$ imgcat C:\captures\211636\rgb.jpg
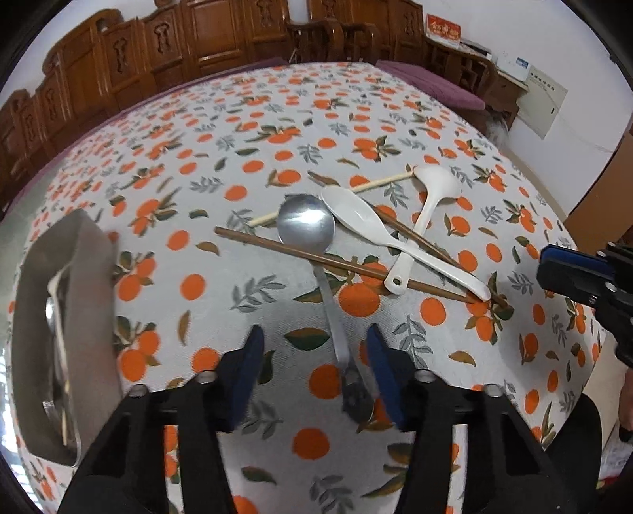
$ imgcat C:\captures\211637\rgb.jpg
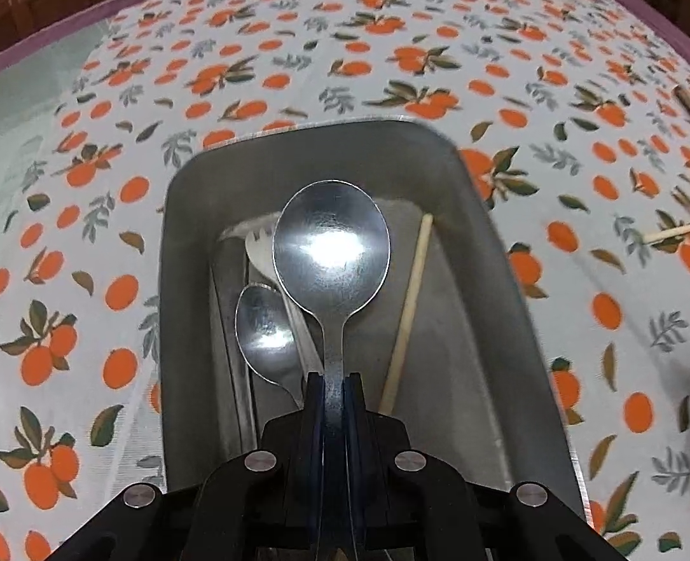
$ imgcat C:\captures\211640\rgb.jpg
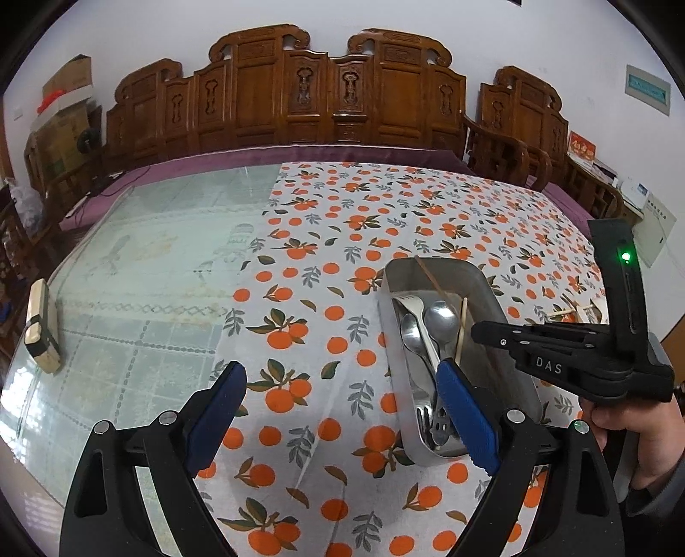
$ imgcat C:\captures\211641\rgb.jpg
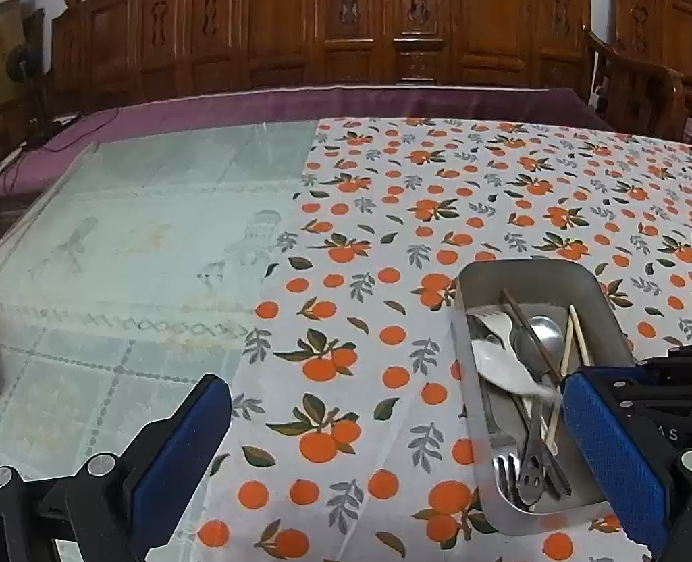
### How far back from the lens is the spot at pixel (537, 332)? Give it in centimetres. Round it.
around 33 cm

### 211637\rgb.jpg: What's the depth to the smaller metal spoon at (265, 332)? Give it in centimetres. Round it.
around 16 cm

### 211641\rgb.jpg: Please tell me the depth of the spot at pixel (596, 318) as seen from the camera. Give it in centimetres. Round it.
around 30 cm

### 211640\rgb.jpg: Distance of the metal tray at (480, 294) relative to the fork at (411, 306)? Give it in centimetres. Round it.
around 9 cm

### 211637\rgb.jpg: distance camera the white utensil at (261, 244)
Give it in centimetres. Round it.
around 17 cm

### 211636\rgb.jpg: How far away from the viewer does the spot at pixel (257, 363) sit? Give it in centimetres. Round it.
around 10 cm

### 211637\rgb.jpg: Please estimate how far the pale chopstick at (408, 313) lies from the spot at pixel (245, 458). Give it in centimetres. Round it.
around 11 cm

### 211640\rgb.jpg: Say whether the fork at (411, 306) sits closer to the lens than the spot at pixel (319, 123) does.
yes

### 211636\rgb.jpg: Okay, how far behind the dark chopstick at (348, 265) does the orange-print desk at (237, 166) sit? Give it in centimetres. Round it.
around 6 cm

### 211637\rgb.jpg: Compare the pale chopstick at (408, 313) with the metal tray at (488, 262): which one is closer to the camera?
the metal tray

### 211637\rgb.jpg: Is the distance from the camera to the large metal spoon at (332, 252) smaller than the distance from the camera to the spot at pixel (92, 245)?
yes

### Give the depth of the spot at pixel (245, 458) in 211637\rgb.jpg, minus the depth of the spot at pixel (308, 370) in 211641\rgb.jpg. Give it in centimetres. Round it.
-25 cm

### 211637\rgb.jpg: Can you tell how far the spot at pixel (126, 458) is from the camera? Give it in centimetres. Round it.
around 14 cm

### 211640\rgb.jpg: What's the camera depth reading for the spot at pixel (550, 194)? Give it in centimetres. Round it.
around 93 cm

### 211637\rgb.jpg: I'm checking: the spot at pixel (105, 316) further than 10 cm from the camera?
yes

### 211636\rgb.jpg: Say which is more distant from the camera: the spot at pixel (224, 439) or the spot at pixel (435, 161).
the spot at pixel (435, 161)

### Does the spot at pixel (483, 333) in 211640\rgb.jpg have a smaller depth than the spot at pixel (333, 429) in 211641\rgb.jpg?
yes

